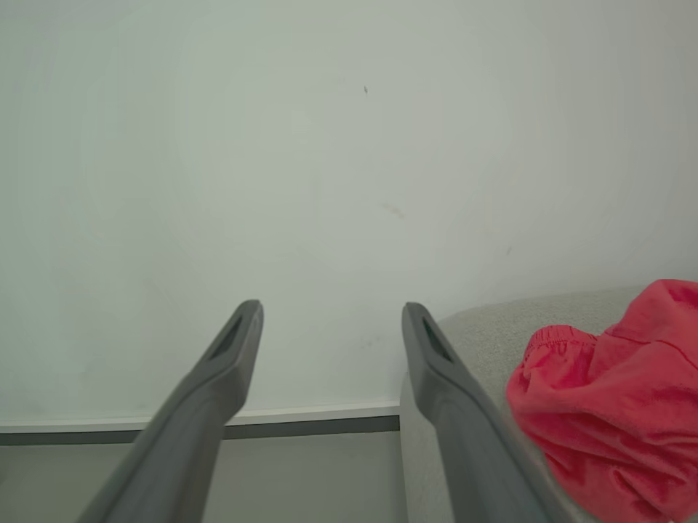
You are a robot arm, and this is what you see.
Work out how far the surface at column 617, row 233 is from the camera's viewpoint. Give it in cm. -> Approx. 52.4 cm.
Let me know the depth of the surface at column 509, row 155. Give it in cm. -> Approx. 49.3 cm.
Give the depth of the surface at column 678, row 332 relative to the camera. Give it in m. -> Approx. 0.184 m.
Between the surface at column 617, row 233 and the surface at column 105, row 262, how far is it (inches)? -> Approx. 31.7 in.
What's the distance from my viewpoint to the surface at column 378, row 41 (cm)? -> Approx. 45.2 cm.
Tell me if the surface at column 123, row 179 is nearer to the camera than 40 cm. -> Nope.
